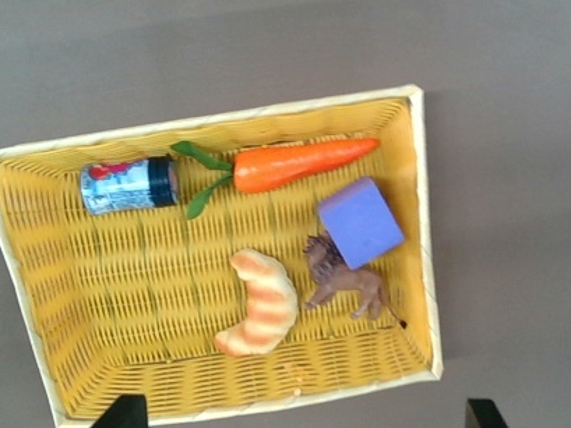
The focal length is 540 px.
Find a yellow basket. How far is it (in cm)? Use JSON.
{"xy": [126, 294], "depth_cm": 56.0}
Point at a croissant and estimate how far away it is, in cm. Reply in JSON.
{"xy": [271, 310], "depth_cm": 53.7}
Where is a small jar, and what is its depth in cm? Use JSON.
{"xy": [138, 184], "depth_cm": 48.6}
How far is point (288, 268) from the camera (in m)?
0.564
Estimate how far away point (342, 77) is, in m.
0.532
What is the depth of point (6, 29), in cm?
49.8
